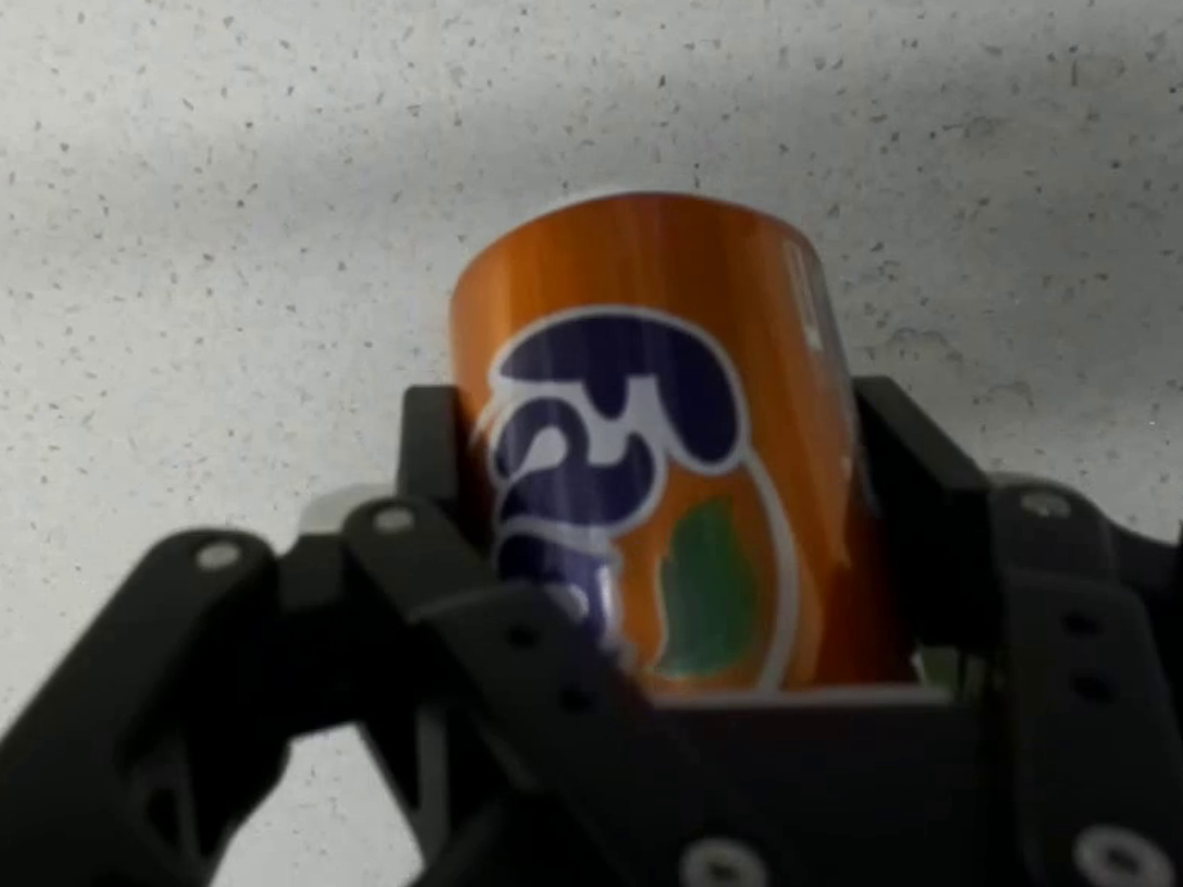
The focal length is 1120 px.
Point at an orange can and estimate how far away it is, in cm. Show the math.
Location: (641, 322)
Edge pixels: (476, 502), (854, 416)
Span in the image = sqrt((854 - 476)^2 + (502 - 416)^2) = 388 px
Physical span: about 5.0 cm
Depth = focal length * physical span / span in the image = 1120 * 5.0 / 388 = 14.4 cm
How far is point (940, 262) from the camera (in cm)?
30.0
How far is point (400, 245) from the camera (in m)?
0.32
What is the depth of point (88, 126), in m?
0.31
